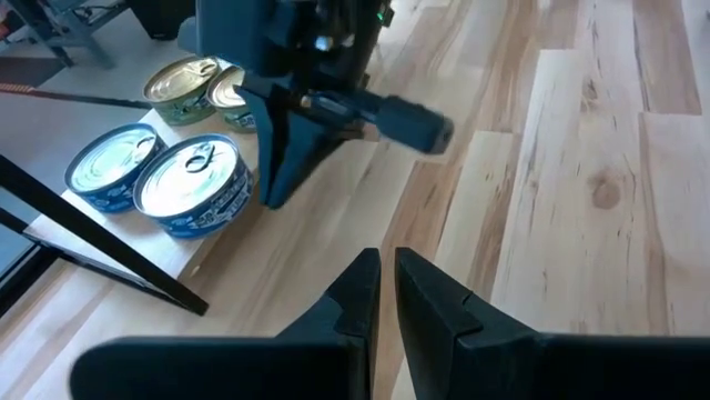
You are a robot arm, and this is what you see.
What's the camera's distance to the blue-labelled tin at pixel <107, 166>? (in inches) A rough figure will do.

12

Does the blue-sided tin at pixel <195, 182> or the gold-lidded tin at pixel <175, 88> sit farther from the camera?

gold-lidded tin

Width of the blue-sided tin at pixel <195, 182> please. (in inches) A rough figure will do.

3

